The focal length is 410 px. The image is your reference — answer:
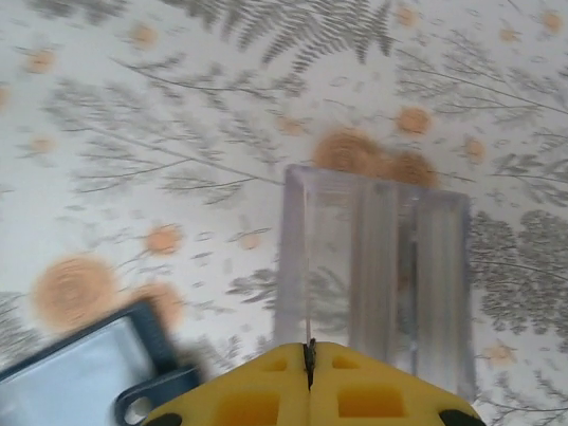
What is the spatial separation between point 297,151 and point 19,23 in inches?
7.49

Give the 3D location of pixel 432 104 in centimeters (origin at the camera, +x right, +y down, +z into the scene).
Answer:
(10.1, -7.4, 27.5)

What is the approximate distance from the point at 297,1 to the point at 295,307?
20.6 centimetres

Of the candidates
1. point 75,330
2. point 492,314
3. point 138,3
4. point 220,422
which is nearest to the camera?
point 220,422

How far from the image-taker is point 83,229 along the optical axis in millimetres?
236

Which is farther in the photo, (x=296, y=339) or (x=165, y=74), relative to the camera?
(x=165, y=74)

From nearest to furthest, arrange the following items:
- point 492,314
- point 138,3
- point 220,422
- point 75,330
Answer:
point 220,422 < point 75,330 < point 492,314 < point 138,3

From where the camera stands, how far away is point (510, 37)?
0.962 ft

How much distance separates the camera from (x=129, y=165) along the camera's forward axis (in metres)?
0.247

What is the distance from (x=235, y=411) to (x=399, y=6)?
299 mm

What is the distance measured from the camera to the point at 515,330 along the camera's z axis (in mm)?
246

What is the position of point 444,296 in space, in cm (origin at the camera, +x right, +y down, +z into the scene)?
(9.8, 5.1, 24.6)

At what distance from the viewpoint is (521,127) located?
0.910ft

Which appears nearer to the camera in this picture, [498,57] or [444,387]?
[444,387]

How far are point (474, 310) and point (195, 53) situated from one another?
238mm

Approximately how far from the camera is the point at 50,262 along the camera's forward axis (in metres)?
0.231

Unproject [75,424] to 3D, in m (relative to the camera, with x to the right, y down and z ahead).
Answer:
(-0.106, 0.108, 0.215)

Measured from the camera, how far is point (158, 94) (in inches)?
10.16

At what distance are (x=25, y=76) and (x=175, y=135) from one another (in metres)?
0.096

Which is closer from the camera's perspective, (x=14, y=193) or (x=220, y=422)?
(x=220, y=422)

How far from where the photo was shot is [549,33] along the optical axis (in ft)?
0.977

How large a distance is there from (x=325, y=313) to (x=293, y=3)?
0.208m

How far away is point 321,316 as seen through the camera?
0.237 meters
